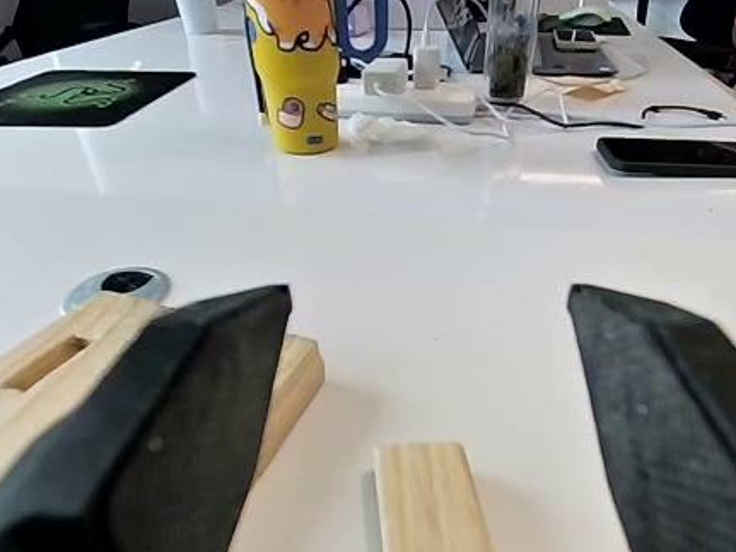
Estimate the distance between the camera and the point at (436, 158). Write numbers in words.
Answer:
Fifty-two centimetres.
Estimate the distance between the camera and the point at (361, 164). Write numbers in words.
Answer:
Fifty-two centimetres.
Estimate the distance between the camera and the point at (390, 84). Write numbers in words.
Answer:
Sixty-three centimetres.
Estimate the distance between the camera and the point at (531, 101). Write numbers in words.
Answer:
Sixty-nine centimetres.
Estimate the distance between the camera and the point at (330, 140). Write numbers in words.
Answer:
Fifty-five centimetres.
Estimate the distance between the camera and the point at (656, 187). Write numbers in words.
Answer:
Forty-five centimetres.
